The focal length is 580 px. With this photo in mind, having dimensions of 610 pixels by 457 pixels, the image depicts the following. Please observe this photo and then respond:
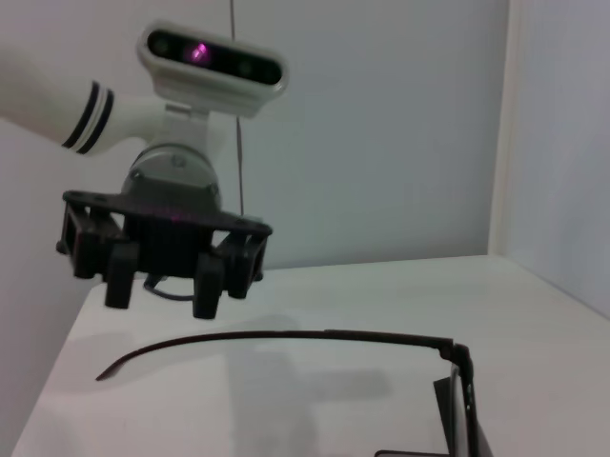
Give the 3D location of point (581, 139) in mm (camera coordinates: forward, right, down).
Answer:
(683, 317, -106)

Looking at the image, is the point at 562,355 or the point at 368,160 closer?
the point at 562,355

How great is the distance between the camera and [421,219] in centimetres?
86.7

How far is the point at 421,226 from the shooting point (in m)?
0.87

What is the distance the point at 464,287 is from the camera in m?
0.77

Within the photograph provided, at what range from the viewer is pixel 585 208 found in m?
0.69

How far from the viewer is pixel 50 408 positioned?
493mm

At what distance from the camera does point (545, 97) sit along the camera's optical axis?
74.6 cm

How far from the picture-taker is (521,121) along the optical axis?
2.638 ft

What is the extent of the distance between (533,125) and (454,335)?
0.32 meters

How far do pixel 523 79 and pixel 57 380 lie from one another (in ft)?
2.20

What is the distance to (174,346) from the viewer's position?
0.60 meters

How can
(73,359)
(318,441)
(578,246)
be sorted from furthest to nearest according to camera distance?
(578,246), (73,359), (318,441)

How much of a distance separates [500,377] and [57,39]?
60.1 centimetres

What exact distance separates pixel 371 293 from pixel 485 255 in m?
0.24

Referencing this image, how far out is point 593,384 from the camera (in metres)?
0.54

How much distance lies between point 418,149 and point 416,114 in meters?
0.05

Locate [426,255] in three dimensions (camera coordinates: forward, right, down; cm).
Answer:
(89.0, 17.7, 3.9)

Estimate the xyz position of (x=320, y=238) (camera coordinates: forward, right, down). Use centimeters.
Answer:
(83.5, 1.3, 1.2)

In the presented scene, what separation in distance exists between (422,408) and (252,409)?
148 millimetres

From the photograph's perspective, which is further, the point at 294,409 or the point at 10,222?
the point at 10,222

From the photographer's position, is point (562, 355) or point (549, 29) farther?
point (549, 29)

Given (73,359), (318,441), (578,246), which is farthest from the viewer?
(578,246)
